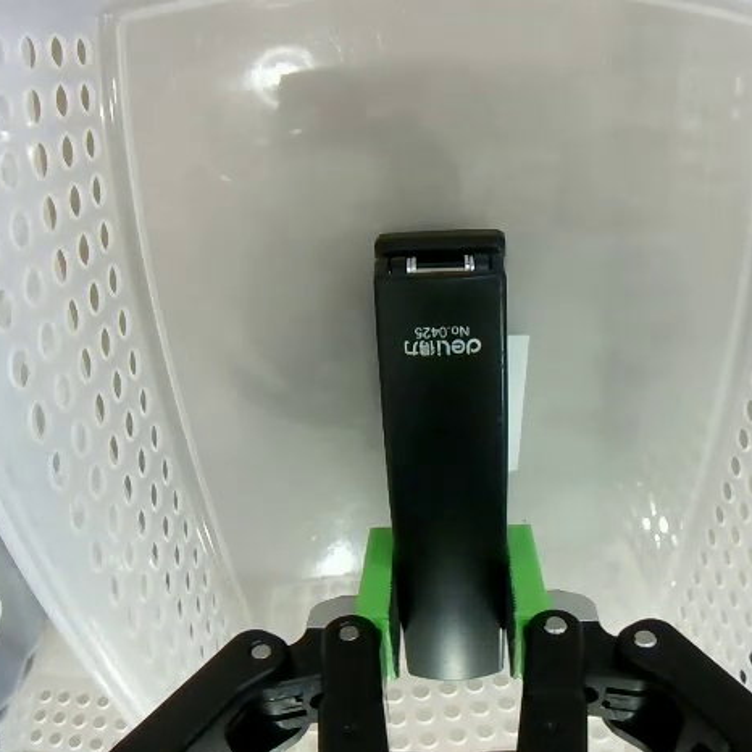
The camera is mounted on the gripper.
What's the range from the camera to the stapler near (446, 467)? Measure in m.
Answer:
From the viewpoint of this photo, the stapler near (446, 467) is 0.135m away.
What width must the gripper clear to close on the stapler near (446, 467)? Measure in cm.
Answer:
The stapler near (446, 467) is roughly 2.8cm across.
